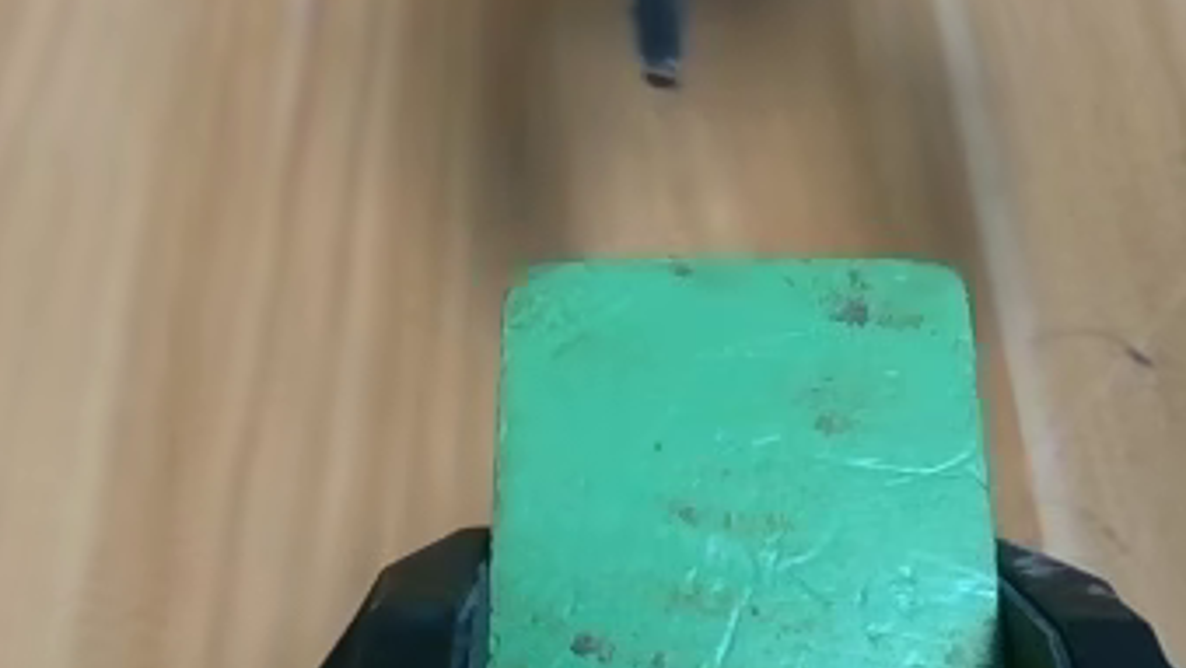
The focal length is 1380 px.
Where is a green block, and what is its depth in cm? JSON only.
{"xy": [746, 547], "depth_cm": 10.8}
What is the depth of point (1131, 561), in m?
0.228
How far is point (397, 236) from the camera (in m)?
0.263
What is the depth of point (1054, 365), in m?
0.250
